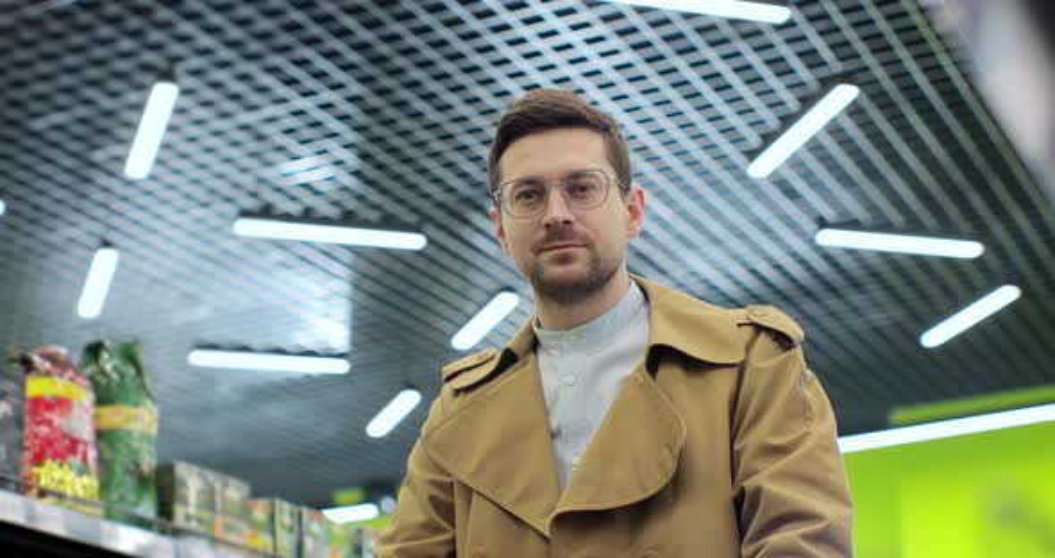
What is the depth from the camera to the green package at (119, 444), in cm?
281.8
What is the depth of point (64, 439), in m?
2.592
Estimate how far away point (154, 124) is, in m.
5.578
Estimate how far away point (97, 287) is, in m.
6.906
